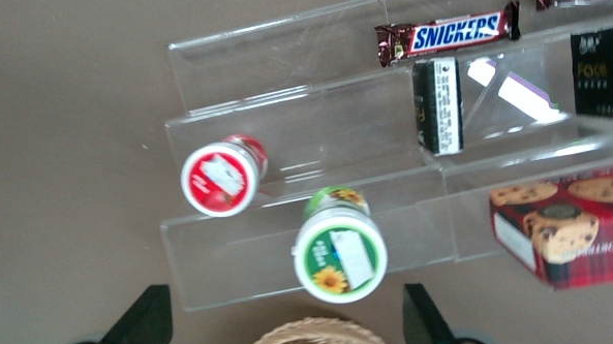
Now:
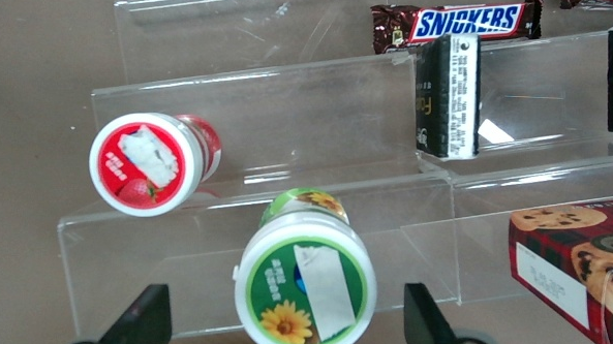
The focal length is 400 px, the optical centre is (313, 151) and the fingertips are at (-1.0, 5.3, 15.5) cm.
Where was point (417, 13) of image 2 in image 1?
[413, 29]
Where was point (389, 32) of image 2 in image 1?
[391, 47]
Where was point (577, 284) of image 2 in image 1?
[527, 241]
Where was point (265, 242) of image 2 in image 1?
[311, 230]
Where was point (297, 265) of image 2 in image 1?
[332, 243]
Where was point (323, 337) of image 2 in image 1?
[353, 286]
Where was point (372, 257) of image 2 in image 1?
[385, 233]
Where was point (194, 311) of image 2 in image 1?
[262, 280]
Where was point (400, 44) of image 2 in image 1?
[401, 56]
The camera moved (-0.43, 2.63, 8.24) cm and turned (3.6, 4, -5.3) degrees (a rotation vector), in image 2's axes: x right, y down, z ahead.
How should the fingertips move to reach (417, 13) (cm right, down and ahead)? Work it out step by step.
Match in image 1: (413, 29)
Lens distortion: small
Corrected for the turn = (413, 29) rotated by (-3.6, -4, 5.3) degrees = (392, 66)
Disparity in y = 66 − 13 = 53 px
Pixels from centre = 66 − 151 = -85 px
Depth = (focal length × move down − pixels from centre × move ahead) ÷ disparity = (400 × 2.63 − (-85) × 8.24) ÷ 53 = (1052 − (-700.4)) ÷ 53 = 1752.4 ÷ 53 = 33.1 cm
Right of the camera = (x − centre x) × depth ÷ focal length = (417 − 313) × 33.1 ÷ 400 = 8.6 cm
Down from the camera = (y − centre y) × depth ÷ focal length = (13 − 151) × 33.1 ÷ 400 = -11.4 cm
Offset = (right, down, depth) − fingertips = (8.6, -11.4, 33.1) − (-1.0, 5.3, 15.5) = (9.6, -16.7, 17.6) cm
Between the fingers? no
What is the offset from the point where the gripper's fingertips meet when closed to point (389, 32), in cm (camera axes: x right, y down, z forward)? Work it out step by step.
Match in image 1: (391, 47)
Lens distortion: small
Corrected for the turn = (391, 47) rotated by (-3.6, -4, 5.3) degrees = (369, 81)
Disparity in y = 81 − 32 = 49 px
Pixels from centre = 81 − 151 = -70 px
Depth = (focal length × move down − pixels from centre × move ahead) ÷ disparity = (400 × 2.63 − (-70) × 8.24) ÷ 49 = (1052 − (-576.8)) ÷ 49 = 1628.8 ÷ 49 = 33.2 cm
Right of the camera = (x − centre x) × depth ÷ focal length = (389 − 313) × 33.2 ÷ 400 = 6.3 cm
Down from the camera = (y − centre y) × depth ÷ focal length = (32 − 151) × 33.2 ÷ 400 = -9.9 cm
Offset = (right, down, depth) − fingertips = (6.3, -9.9, 33.2) − (-1.0, 5.3, 15.5) = (7.3, -15.2, 17.7) cm
Between the fingers? no
